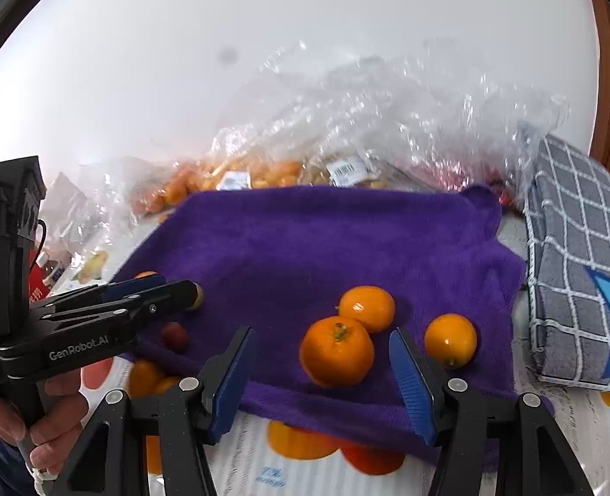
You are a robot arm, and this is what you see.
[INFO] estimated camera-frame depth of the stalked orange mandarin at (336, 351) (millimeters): 133
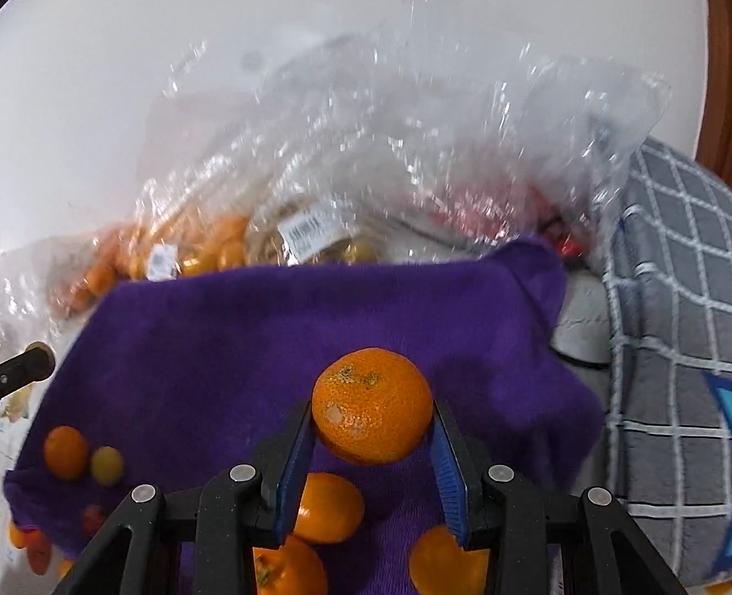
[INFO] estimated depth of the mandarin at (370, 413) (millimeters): 100
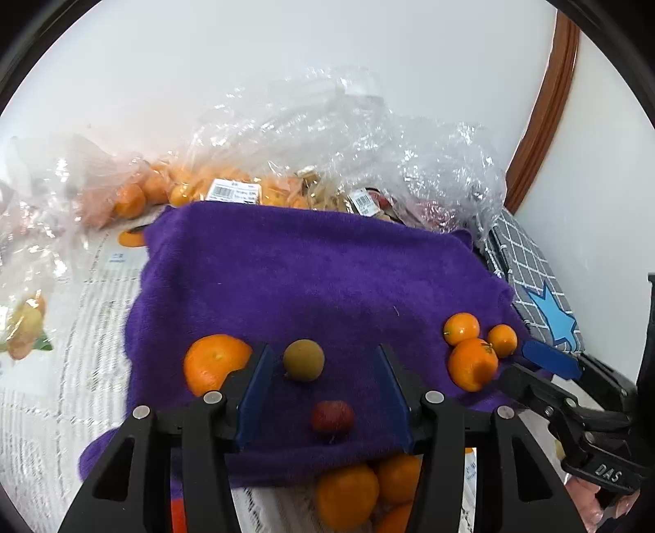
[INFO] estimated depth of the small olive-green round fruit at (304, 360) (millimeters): 141
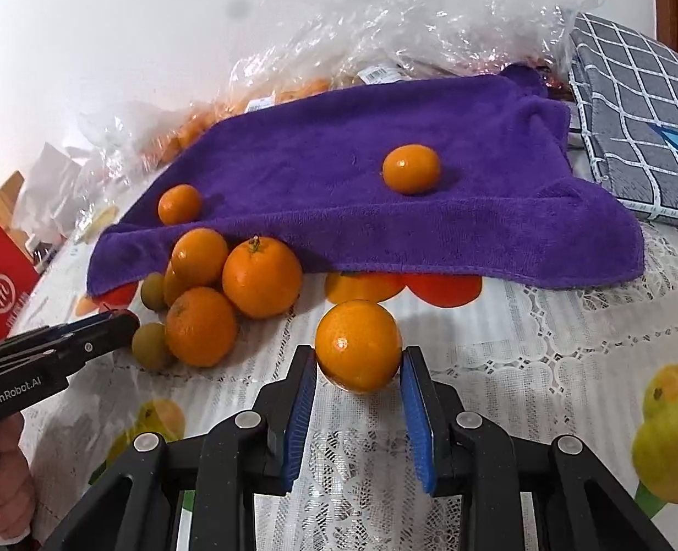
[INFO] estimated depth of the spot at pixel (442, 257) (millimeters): 158
